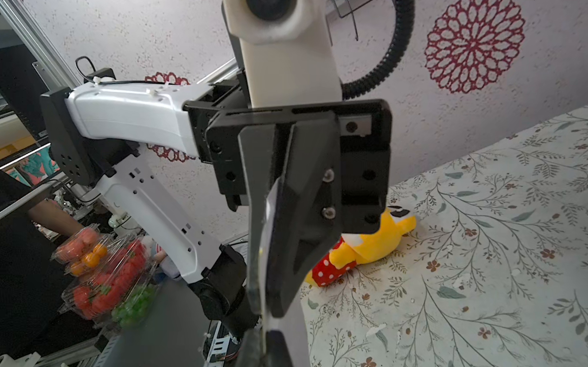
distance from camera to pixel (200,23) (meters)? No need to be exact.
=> about 0.60 meters
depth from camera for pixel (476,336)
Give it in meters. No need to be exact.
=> about 0.36 meters
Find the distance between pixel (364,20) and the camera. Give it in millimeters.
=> about 589 millimeters
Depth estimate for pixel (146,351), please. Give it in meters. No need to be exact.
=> about 0.62 meters
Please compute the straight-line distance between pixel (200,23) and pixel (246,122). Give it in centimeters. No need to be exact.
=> about 56 centimeters
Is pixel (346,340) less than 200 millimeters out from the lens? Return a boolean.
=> false
